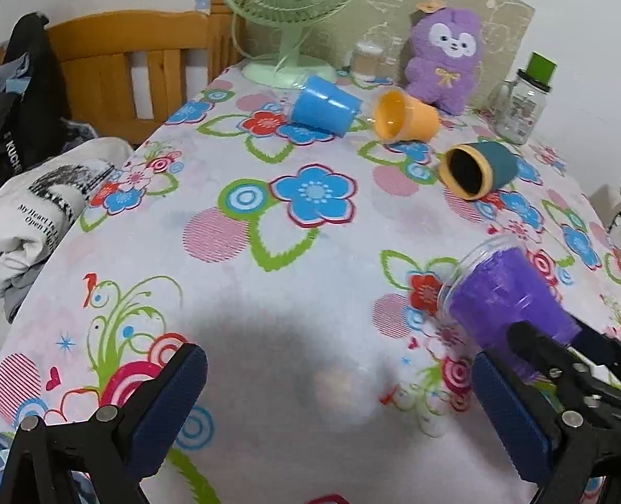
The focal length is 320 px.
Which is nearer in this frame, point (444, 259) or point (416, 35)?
point (444, 259)

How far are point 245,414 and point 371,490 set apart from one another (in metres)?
0.088

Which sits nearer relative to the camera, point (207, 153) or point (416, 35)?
point (207, 153)

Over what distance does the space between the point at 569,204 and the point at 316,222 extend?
438 millimetres

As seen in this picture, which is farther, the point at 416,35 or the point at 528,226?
the point at 416,35

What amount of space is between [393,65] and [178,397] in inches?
26.75

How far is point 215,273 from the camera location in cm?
23.3

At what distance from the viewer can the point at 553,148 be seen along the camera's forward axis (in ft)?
1.809

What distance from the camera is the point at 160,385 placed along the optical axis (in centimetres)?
8.3

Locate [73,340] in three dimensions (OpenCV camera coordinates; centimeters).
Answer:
(-17.2, 6.2, 17.6)

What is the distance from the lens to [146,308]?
205 mm

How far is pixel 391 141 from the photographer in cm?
38.5

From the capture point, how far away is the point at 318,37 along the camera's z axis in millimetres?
546

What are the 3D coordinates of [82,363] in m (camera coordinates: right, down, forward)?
(-0.159, 0.075, 0.168)

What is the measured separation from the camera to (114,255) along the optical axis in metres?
0.229

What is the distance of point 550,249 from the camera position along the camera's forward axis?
305mm

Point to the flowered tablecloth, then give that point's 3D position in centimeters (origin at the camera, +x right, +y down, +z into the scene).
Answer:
[282,298], at (-2.0, 3.3, 22.7)

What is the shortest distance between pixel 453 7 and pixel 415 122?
0.354 meters
